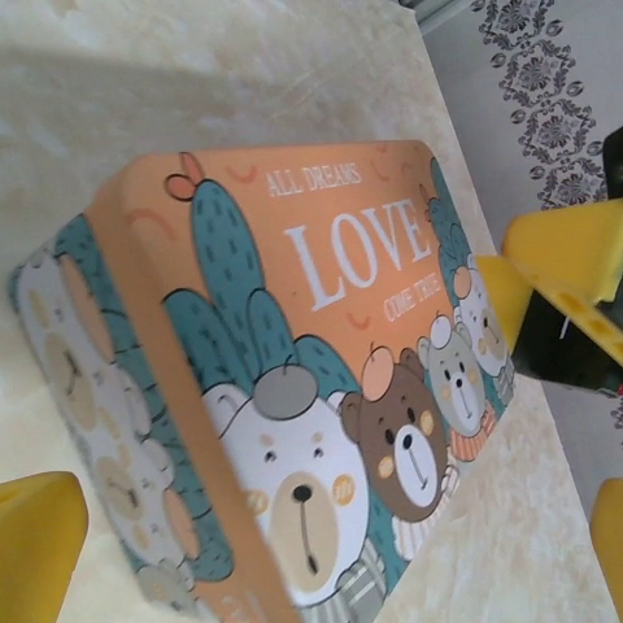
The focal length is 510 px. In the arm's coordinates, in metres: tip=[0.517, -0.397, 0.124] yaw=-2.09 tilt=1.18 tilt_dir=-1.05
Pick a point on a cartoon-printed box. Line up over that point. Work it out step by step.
Cartoon-printed box: pixel (262, 331)
Going straight down, the gripper lands at: (236, 510)
Error right in the image ≈ 0.000 m
Error up in the image ≈ 0.041 m
Image right, in the arm's axes = (cos(yaw), sin(yaw)) = (cos(-2.09), sin(-2.09)) = (-0.496, -0.868)
Image up, in the arm's axes = (-sin(yaw), cos(yaw)) = (0.868, -0.496)
Move = error right × image right + error up × image up = 0.000 × (-0.496, -0.868) + 0.041 × (0.868, -0.496) = (0.036, -0.020) m
Goal = tip + move = (0.517, -0.397) + (0.036, -0.020) = (0.553, -0.417) m
Distance to move = √(0.036² + (-0.020)²) = 0.041 m
Lined up before the move (within 0.02 m)? 0.041 ≥ 0.02, so no
